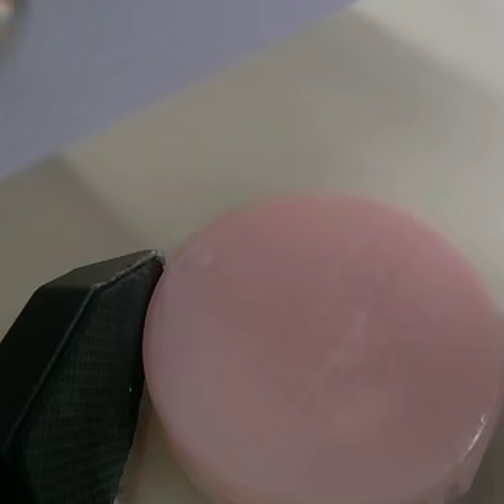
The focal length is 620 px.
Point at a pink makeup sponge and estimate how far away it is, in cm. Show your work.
Pixel: (325, 347)
Opposite edges: (170, 443), (481, 287)
Span in the image = √((481 - 170)² + (443 - 287)²) = 348 px
Real span ≈ 5.3 cm
Depth = focal length × real span / span in the image = 620 × 5.3 / 348 = 9.4 cm
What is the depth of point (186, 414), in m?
0.09
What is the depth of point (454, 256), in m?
0.10
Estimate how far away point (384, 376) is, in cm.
9.2
